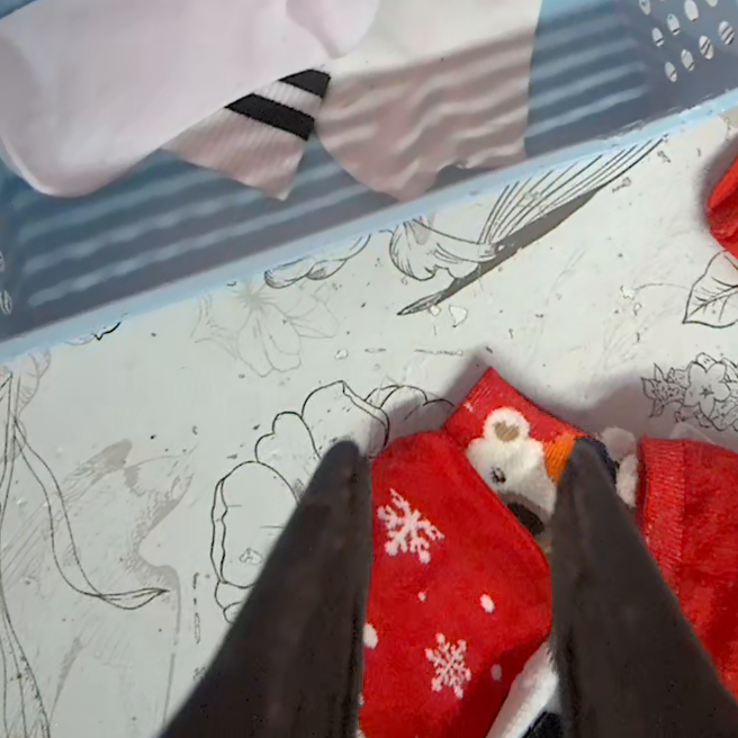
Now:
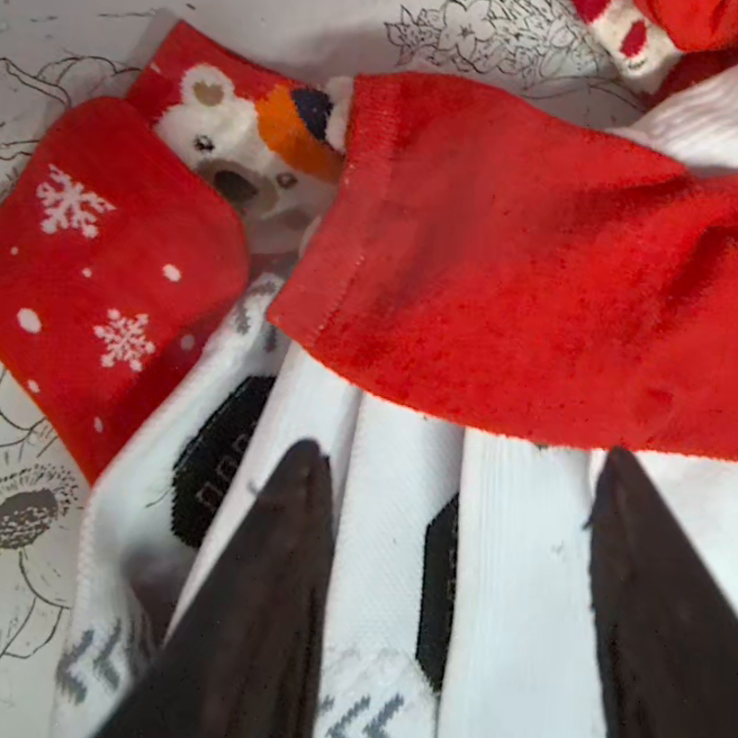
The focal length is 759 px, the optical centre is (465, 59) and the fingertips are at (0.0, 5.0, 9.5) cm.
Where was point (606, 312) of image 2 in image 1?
out of view
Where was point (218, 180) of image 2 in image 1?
[514, 513]
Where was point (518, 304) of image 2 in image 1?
out of view
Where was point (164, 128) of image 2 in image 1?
[472, 460]
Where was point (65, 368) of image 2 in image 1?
[394, 686]
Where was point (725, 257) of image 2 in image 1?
out of view
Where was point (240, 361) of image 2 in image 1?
[550, 701]
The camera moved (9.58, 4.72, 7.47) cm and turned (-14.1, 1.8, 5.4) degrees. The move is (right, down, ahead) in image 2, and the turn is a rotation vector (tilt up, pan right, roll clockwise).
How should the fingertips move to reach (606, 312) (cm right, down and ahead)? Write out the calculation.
In image 1: out of view, so can't triangulate
Depth by eye ~ 20.0 cm
Right of the camera ~ 3.7 cm
Down from the camera ~ 6.3 cm
From the fingertips = (right, down, depth) - fingertips = (3.7, 6.3, 20.0) - (0.0, 5.0, 9.5) = (3.7, 1.3, 10.5) cm
Would closing now pinch that exact spot? no
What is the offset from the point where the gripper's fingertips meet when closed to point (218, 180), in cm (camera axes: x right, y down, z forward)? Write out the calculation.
In image 1: (514, 513)
Lens distortion: small
Without the rotation = (514, 513) rotated by (14.1, -1.8, -5.4) degrees = (516, 283)
Parallax in x = 516 - 218 = 298 px
Pixels from centre = 516 - 465 = 51 px
Depth = (focal length * move right - pixels from centre * move ahead) / parallax = (759 * 9.58 - 51 * 7.47) / 298 = (7271.22 - 380.97) / 298 = 6890.25 / 298 = 23.1 cm
Right of the camera ~ -7.5 cm
Down from the camera ~ 3.4 cm
From the fingertips = (right, down, depth) - fingertips = (-7.5, 3.4, 23.1) - (0.0, 5.0, 9.5) = (-7.5, -1.6, 13.6) cm
Would closing now pinch that exact spot? no
